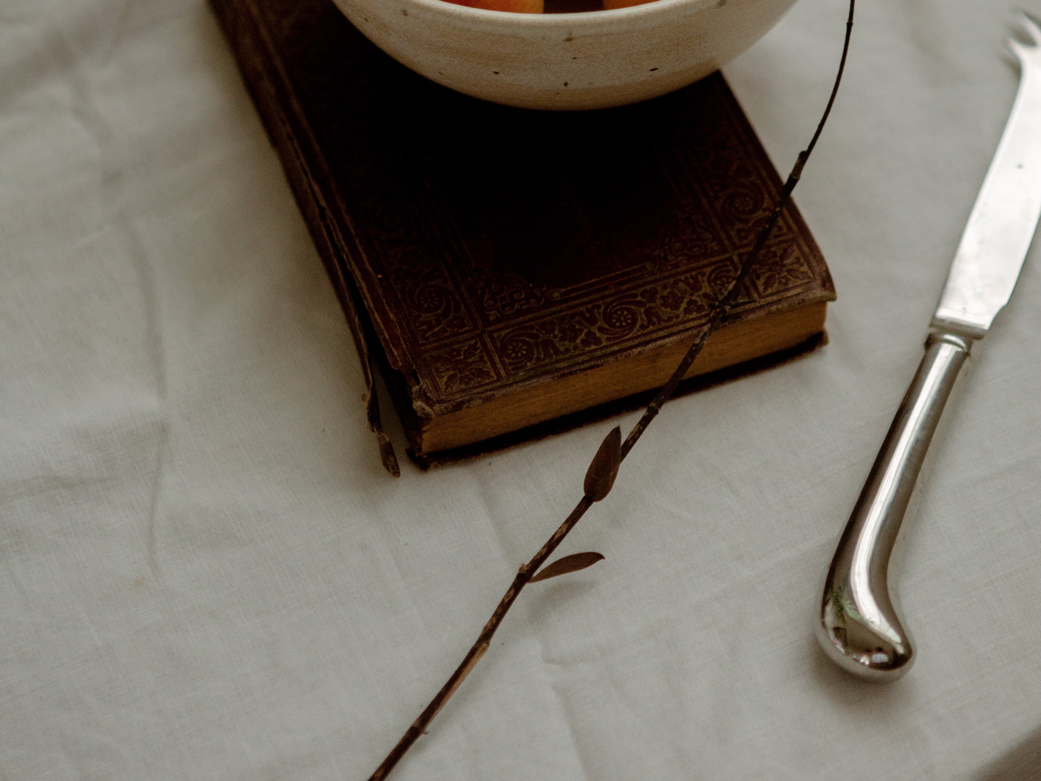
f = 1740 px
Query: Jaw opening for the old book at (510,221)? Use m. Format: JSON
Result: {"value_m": 0.100}
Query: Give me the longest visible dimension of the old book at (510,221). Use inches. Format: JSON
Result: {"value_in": 6.8}
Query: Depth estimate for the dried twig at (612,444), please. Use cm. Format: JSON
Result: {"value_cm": 40.2}
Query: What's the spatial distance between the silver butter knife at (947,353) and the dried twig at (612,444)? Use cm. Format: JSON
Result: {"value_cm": 9.9}
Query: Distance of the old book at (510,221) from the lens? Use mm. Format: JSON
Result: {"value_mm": 447}
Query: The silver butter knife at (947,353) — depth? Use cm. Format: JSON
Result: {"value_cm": 44.8}
